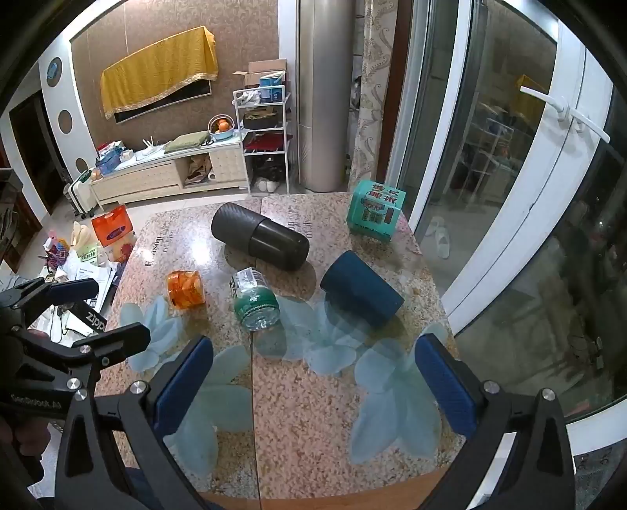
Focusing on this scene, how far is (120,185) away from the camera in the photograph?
1.609 meters

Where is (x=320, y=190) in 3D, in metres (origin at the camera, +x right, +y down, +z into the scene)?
(0.039, -0.581, 1.784)

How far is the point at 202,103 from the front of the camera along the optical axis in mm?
1474

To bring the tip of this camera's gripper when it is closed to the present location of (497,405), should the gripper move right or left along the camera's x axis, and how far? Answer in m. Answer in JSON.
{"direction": "right", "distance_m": 0.061}

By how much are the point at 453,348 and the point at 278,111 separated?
162.0 cm

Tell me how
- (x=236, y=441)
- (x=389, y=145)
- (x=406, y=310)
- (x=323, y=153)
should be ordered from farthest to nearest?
(x=323, y=153), (x=389, y=145), (x=406, y=310), (x=236, y=441)

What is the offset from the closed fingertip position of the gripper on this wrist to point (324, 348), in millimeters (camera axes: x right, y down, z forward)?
(12, 87, 215)

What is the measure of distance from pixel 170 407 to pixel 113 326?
449 mm

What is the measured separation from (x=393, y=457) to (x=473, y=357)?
3.629 ft

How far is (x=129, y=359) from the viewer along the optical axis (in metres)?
0.308

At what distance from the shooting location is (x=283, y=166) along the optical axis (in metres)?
1.712

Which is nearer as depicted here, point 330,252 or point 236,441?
point 236,441

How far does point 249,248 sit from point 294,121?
1459mm

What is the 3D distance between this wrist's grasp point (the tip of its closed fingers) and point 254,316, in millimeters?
212

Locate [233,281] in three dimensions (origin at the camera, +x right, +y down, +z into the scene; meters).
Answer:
(-0.124, 0.022, 0.348)

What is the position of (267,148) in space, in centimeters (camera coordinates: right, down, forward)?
(-33.5, -81.5, 150.9)

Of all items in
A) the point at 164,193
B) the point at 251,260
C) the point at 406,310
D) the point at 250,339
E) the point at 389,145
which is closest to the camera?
the point at 250,339

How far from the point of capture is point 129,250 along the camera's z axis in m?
0.784

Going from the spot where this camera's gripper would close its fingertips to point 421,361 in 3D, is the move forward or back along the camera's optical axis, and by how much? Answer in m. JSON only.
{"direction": "back", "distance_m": 0.027}

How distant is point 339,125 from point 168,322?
154.8 centimetres

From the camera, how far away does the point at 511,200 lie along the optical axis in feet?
1.589

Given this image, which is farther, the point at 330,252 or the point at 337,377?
the point at 330,252

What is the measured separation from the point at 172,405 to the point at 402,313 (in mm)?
372

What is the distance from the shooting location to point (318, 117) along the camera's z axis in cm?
133.6

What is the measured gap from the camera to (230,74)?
1315 mm

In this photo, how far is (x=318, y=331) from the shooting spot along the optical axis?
1.185 ft

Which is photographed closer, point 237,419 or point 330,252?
point 237,419
